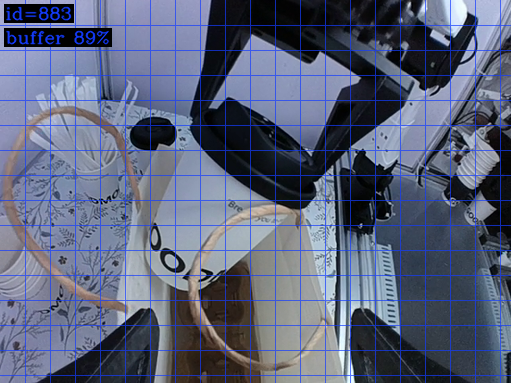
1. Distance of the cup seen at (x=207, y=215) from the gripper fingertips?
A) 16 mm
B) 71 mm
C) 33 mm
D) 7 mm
B
